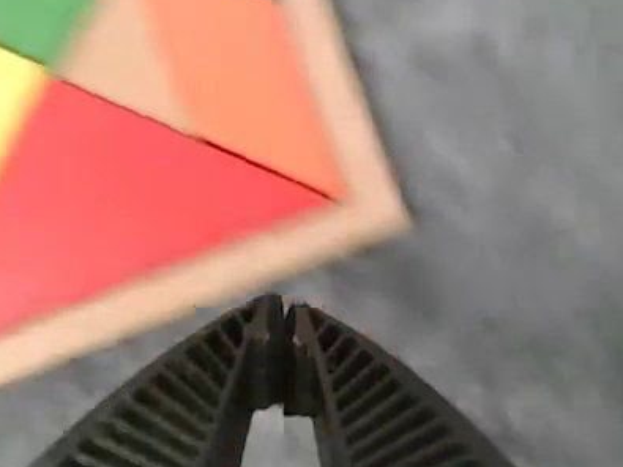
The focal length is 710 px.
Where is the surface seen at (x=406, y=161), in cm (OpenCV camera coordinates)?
(2.2, -1.7, 16.4)

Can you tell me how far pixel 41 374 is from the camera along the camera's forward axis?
157 mm

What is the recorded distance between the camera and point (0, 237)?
152mm

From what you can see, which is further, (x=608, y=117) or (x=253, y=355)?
(x=608, y=117)

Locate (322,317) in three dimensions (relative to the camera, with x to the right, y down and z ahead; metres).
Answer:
(0.002, 0.014, 0.117)

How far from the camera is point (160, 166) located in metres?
0.154

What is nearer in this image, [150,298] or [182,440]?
[182,440]

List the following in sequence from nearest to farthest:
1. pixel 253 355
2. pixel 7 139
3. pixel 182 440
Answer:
1. pixel 182 440
2. pixel 253 355
3. pixel 7 139

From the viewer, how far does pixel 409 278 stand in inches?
6.40

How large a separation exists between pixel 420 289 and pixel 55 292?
0.079 metres

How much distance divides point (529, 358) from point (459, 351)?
0.016 metres

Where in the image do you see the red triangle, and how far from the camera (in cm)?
[103, 215], 15.3 cm

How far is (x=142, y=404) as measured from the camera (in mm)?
98

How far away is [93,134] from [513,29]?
9.9cm

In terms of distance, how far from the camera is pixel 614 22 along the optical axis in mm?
167

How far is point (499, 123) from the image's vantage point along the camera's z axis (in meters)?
0.165

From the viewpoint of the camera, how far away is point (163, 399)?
9.7 centimetres

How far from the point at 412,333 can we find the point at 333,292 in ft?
0.066
